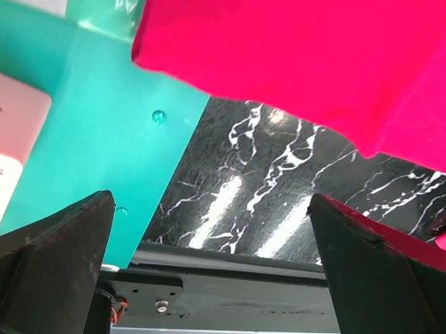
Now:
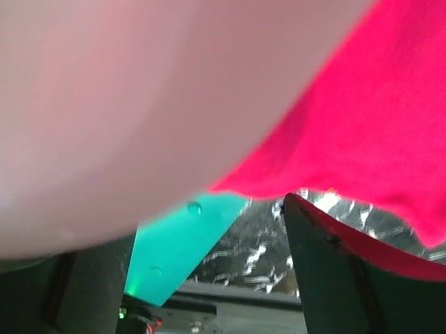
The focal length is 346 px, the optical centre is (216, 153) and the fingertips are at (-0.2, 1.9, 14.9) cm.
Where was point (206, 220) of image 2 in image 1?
[170, 130]
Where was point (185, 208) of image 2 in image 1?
[150, 117]
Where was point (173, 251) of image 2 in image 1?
[138, 180]
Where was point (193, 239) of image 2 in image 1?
[158, 160]
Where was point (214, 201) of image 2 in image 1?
[176, 104]
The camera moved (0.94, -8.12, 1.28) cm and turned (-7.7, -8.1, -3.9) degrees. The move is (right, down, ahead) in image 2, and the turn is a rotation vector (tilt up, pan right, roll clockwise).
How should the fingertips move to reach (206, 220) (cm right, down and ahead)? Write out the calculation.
In image 1: (170, 130)
Lens distortion: small
Without the rotation = (170, 130) rotated by (7.7, 8.1, 3.9) degrees = (222, 81)
Disparity in y = 81 - 220 = -139 px
Pixels from centre = 81 - 153 = -72 px
Depth = (focal length * move down - pixels from centre * move ahead) / disparity = (346 * (-8.12) - (-72) * 1.28) / (-139) = (-2809.52 - (-92.16)) / (-139) = -2717.36 / (-139) = 19.5 cm
Right of the camera = (x - centre x) * depth / focal length = (206 - 216) * 19.5 / 346 = -0.6 cm
Down from the camera = (y - centre y) * depth / focal length = (220 - 153) * 19.5 / 346 = 3.8 cm
Offset = (right, down, depth) - fingertips = (-0.6, 3.8, 19.5) - (-0.2, 1.9, 14.9) = (-0.4, 1.9, 4.6) cm
Would the fingertips close on that exact spot? no
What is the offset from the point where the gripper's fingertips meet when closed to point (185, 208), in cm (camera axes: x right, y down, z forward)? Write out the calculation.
In image 1: (150, 117)
Lens distortion: small
Without the rotation = (150, 117) rotated by (7.7, 8.1, 3.9) degrees = (203, 67)
Disparity in y = 67 - 208 = -141 px
Pixels from centre = 67 - 153 = -86 px
Depth = (focal length * move down - pixels from centre * move ahead) / disparity = (346 * (-8.12) - (-86) * 1.28) / (-141) = (-2809.52 - (-110.08)) / (-141) = -2699.44 / (-141) = 19.1 cm
Right of the camera = (x - centre x) * depth / focal length = (185 - 216) * 19.1 / 346 = -1.7 cm
Down from the camera = (y - centre y) * depth / focal length = (208 - 153) * 19.1 / 346 = 3.0 cm
Offset = (right, down, depth) - fingertips = (-1.7, 3.0, 19.1) - (-0.2, 1.9, 14.9) = (-1.5, 1.1, 4.2) cm
Would the fingertips close on that exact spot? no
